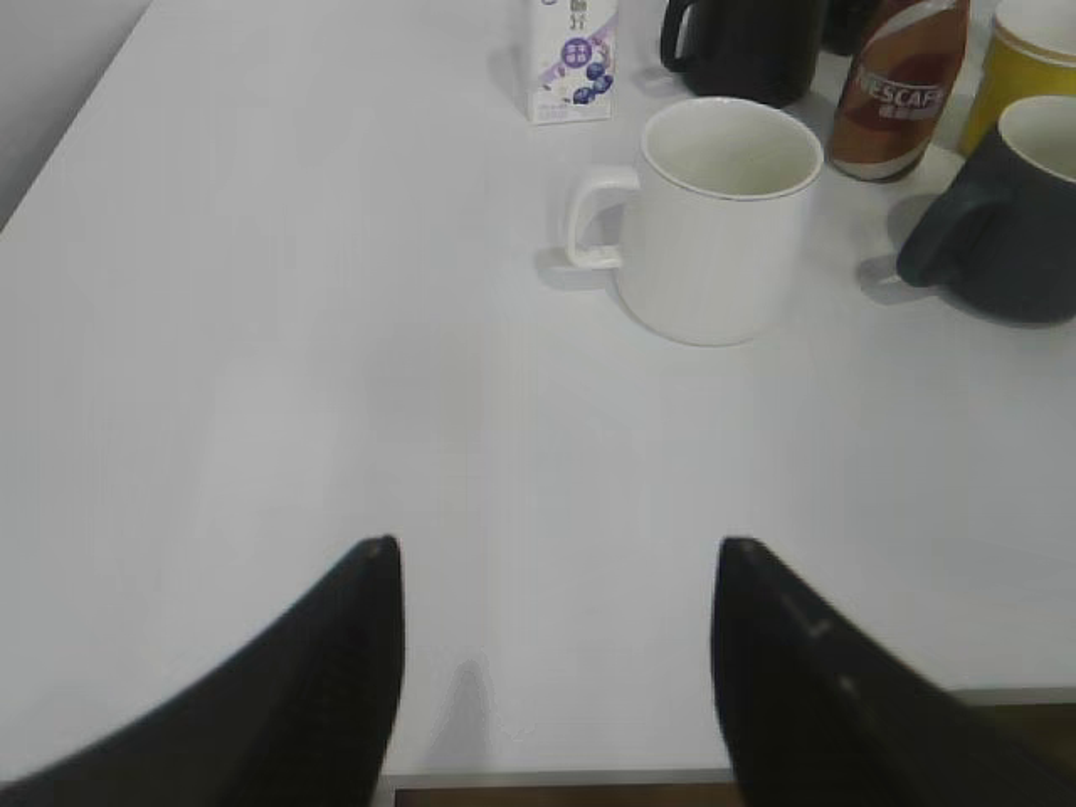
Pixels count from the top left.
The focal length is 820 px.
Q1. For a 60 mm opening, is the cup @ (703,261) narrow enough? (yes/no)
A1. no

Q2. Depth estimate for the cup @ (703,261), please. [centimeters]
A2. 37.1

